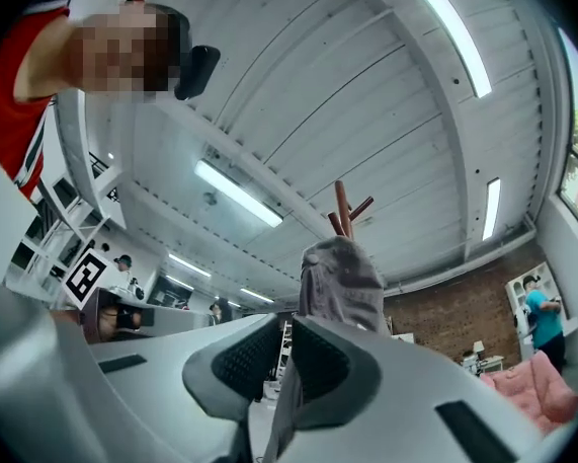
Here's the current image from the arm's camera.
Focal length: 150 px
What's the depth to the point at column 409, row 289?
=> 275.3 centimetres.
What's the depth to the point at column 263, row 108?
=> 125.7 centimetres.
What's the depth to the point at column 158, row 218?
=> 287.8 centimetres.
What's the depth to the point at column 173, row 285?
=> 526.7 centimetres.
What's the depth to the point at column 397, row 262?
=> 281.8 centimetres.
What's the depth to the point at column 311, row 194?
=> 195.0 centimetres.
